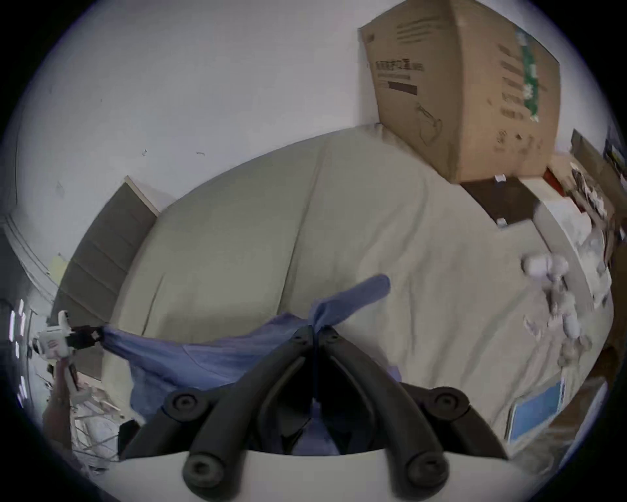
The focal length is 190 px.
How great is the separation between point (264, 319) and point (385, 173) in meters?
0.467

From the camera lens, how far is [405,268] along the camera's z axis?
28.6 centimetres

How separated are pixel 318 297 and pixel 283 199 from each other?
32.3 centimetres

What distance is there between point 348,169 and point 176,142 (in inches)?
35.48

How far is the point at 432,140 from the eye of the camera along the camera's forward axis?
36.7cm

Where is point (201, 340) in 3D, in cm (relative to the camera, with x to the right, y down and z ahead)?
(-23.0, 18.4, 30.9)

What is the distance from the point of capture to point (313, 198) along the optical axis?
0.475 meters

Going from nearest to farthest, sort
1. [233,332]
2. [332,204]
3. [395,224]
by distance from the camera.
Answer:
[233,332]
[395,224]
[332,204]

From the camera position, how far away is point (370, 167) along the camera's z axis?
1.636 feet

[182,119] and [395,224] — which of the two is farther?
[182,119]

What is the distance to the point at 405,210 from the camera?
0.361m

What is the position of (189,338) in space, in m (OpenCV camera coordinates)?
(-0.272, 0.191, 0.320)

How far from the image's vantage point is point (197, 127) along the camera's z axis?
66.1cm

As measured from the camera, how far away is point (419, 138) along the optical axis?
42.7cm

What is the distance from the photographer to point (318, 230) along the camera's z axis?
395mm

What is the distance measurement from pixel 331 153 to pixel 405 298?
0.581 meters

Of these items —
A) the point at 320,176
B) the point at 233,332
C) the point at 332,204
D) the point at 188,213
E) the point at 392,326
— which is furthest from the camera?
the point at 188,213

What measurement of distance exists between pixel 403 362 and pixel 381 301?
0.324ft

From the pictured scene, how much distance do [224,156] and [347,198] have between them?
75.9cm

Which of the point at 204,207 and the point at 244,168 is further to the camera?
the point at 244,168

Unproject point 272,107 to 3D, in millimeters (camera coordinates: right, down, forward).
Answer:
(-187, -657, 668)

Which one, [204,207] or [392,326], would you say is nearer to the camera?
[392,326]

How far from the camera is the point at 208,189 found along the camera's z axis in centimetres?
82.6
